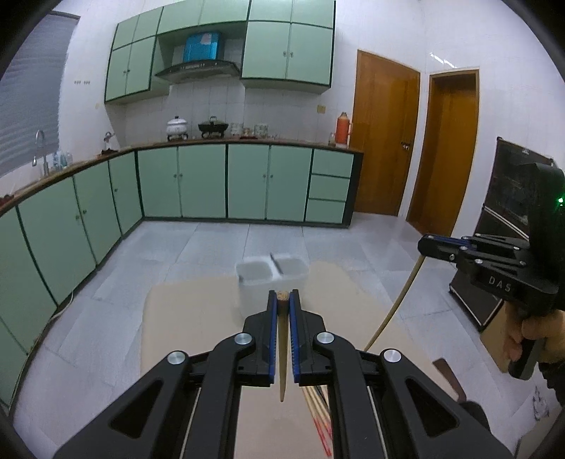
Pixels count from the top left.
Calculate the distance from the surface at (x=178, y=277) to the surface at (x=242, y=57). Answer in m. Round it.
Roughly 1.86 m
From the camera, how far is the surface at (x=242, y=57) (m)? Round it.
Roughly 1.35 m
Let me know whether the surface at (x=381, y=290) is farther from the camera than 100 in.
No
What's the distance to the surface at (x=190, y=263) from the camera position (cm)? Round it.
Roughly 145 cm
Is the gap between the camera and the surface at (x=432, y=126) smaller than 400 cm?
Yes
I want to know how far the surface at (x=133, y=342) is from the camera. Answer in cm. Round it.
Roughly 81 cm
